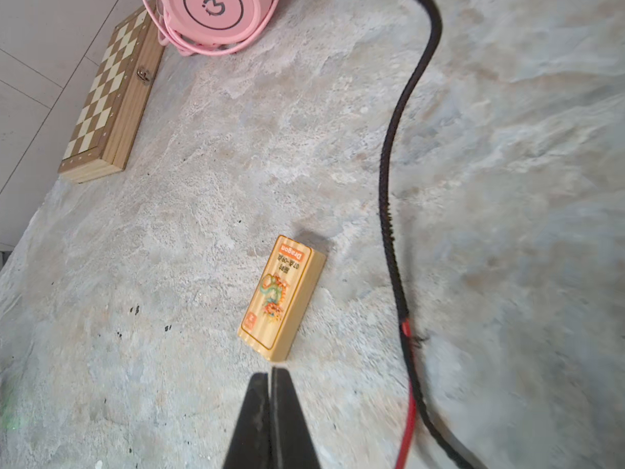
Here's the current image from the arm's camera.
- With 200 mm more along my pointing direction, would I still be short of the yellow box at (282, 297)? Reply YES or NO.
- NO
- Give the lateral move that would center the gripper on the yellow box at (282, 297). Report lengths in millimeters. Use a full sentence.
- I need to move sideways to line up with the yellow box at (282, 297), and the move is 9 mm to the right.
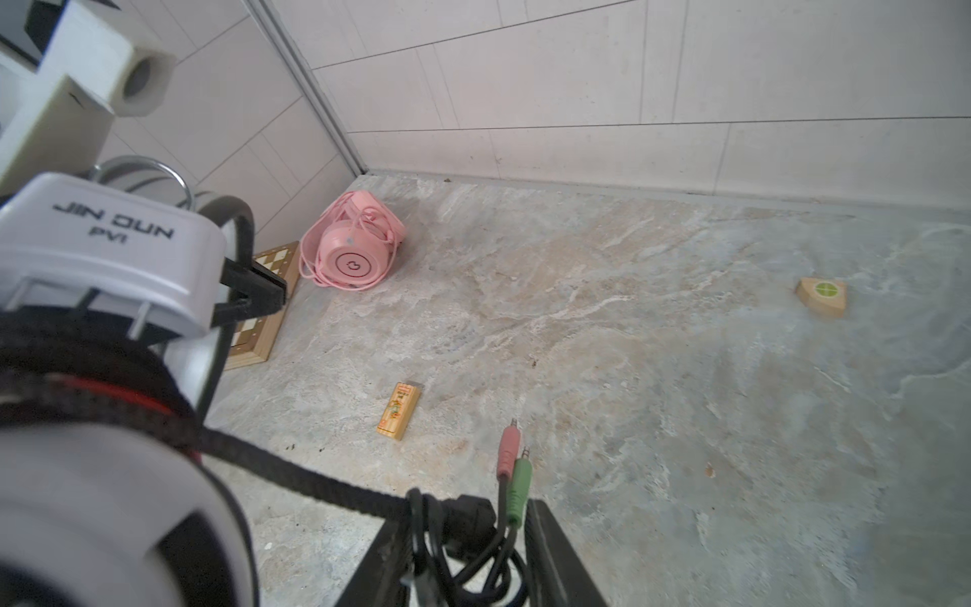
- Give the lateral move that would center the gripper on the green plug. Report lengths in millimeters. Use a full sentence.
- I need to move sideways to line up with the green plug, and the move is 19 mm to the right.
